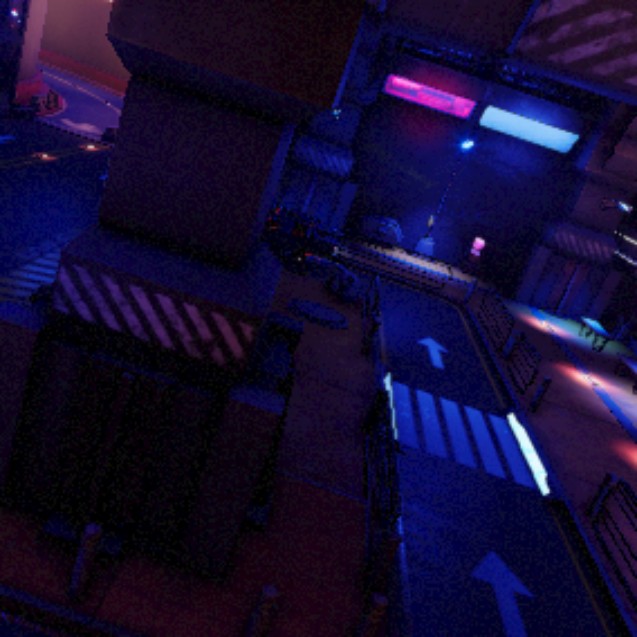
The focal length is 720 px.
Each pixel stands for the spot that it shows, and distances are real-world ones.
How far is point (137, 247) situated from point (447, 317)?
21.2 m

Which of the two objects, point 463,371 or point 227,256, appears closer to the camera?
point 227,256

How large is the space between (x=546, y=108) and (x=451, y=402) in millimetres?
20763

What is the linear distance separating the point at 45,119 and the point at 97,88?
28509 mm

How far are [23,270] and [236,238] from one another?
11495 mm

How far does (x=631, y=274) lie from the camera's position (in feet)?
120

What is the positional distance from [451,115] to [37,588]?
32.9m

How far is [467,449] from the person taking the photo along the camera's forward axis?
17461 mm

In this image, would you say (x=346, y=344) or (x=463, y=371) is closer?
(x=346, y=344)

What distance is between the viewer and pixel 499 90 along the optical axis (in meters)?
35.5

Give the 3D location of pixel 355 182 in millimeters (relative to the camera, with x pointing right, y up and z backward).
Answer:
(1605, 6551, -36148)

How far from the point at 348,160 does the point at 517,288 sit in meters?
10.1

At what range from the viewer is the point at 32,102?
4227 centimetres

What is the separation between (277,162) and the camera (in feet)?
31.8

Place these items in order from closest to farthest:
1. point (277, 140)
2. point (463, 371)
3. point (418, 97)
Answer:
1. point (277, 140)
2. point (463, 371)
3. point (418, 97)

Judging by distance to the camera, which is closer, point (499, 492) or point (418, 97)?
point (499, 492)

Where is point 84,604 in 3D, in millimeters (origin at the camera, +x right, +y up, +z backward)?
(-2907, -3536, -8379)

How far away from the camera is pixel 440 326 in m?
27.4

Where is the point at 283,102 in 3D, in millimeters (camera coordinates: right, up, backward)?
(-450, 2476, -8477)

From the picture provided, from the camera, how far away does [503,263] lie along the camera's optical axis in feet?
128

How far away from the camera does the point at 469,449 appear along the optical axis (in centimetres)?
1751

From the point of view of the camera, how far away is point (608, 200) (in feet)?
112

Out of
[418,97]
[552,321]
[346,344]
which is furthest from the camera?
[418,97]
